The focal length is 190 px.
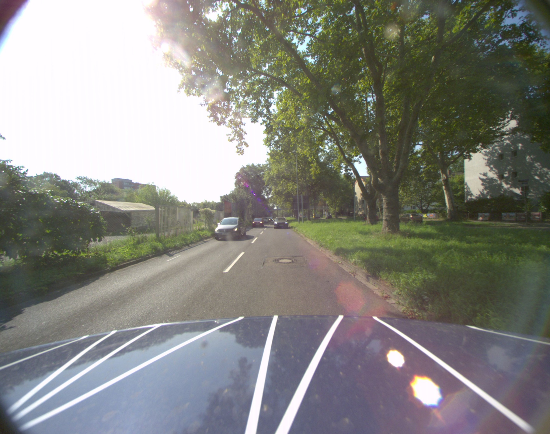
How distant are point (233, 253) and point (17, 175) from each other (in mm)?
6701

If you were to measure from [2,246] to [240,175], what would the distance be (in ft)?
144

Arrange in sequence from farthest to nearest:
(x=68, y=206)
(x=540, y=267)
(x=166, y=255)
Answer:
(x=166, y=255) > (x=68, y=206) > (x=540, y=267)

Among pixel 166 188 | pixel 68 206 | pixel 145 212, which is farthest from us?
pixel 166 188

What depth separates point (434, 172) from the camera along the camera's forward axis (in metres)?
25.3

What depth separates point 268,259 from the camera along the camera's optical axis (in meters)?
7.68

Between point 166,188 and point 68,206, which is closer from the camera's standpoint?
point 68,206

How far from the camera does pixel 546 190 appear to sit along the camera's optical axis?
72.0 feet

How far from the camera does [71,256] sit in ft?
18.6

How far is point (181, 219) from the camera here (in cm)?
1294

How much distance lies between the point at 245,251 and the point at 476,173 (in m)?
39.4

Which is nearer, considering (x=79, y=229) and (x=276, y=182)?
(x=79, y=229)

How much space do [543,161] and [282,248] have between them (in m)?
33.7

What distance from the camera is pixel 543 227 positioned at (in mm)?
18239

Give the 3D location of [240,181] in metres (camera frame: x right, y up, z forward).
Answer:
(-8.50, 8.99, 46.50)

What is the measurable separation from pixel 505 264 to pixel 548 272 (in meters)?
0.66

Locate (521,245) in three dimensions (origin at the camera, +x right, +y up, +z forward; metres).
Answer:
(8.84, -0.96, 6.95)

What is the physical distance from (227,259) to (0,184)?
6136 mm

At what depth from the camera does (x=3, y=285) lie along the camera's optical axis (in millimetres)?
4306

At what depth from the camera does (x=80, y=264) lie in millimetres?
6025

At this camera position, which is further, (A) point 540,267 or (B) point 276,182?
(B) point 276,182

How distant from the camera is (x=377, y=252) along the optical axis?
7.29 metres

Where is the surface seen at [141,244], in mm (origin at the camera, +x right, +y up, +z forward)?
(-6263, -1161, 8978)
